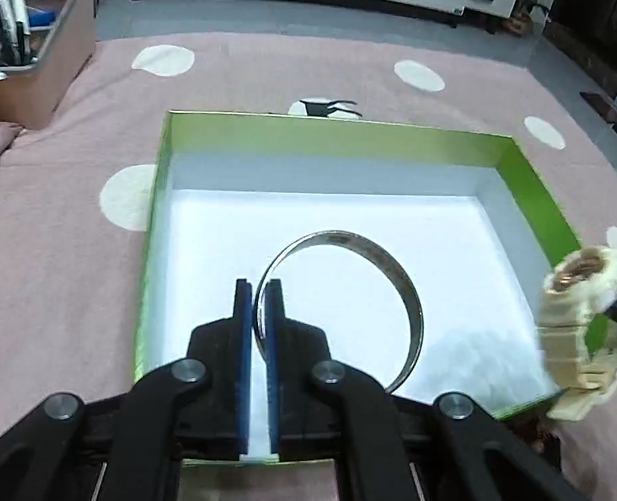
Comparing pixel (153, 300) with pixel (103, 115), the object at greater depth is pixel (103, 115).
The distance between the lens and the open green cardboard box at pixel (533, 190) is 0.287m.
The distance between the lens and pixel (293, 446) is 0.073m.
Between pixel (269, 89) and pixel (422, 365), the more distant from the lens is pixel (269, 89).
